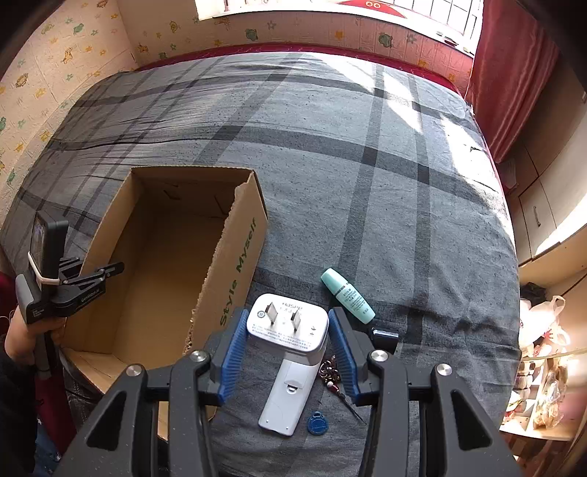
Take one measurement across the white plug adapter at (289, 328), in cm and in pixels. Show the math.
Real size: about 4.0 cm
Endpoints: (248, 316), (326, 340)
Apparent size = sqrt((326 - 248)^2 + (340 - 316)^2) = 82 px
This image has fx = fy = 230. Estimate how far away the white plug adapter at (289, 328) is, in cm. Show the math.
Depth = focal length * real size / apparent size = 230 * 4.0 / 82 = 11.2 cm
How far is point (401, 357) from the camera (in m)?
0.25
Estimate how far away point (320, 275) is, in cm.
30.6
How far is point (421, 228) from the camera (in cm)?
32.5
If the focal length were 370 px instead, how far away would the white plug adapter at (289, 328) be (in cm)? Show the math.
Depth = focal length * real size / apparent size = 370 * 4.0 / 82 = 18.0 cm
